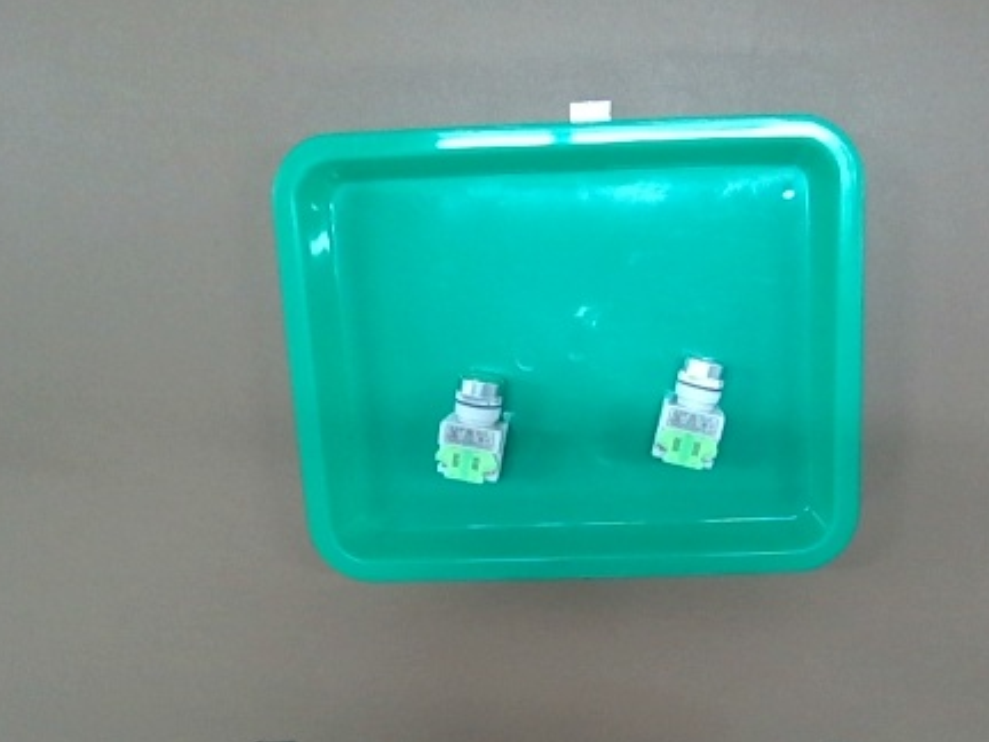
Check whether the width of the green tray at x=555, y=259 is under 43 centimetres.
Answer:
Yes
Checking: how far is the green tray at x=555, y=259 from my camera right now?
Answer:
Roughly 52.9 centimetres.
